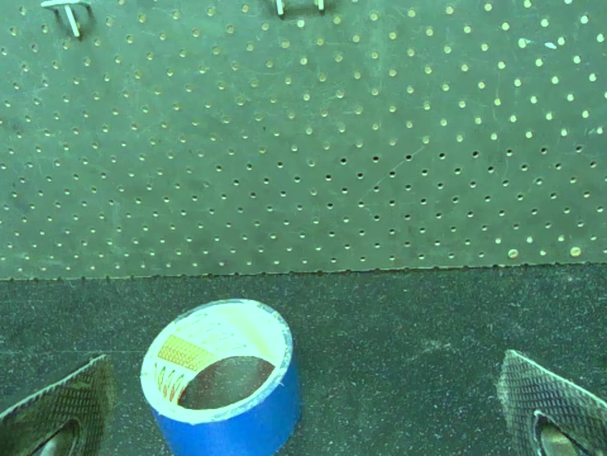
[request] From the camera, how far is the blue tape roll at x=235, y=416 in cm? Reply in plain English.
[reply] Along the camera's viewing axis, the blue tape roll at x=235, y=416 is 20.1 cm out.
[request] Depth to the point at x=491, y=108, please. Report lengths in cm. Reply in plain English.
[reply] The point at x=491, y=108 lies at roughly 30.5 cm from the camera.
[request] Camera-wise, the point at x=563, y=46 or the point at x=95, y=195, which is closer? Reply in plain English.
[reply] When the point at x=563, y=46 and the point at x=95, y=195 are compared by distance to the camera, the closer is the point at x=563, y=46.
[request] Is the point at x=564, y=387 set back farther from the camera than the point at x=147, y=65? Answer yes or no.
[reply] no
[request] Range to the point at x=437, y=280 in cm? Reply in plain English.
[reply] The range from the camera to the point at x=437, y=280 is 35.7 cm.
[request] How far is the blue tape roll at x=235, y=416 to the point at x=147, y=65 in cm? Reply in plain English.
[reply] The distance of the blue tape roll at x=235, y=416 from the point at x=147, y=65 is about 25.9 cm.
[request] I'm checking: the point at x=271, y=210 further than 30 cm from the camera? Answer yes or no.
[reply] yes
